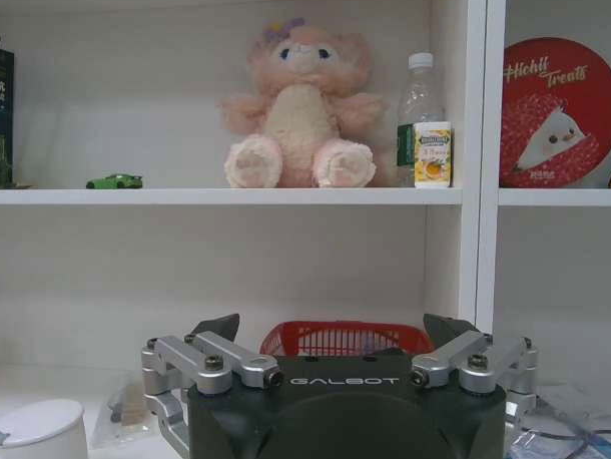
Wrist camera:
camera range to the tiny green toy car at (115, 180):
58 cm
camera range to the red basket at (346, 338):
69 cm
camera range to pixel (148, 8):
70 cm
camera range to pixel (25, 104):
75 cm
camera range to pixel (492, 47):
41 cm
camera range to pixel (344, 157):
48 cm
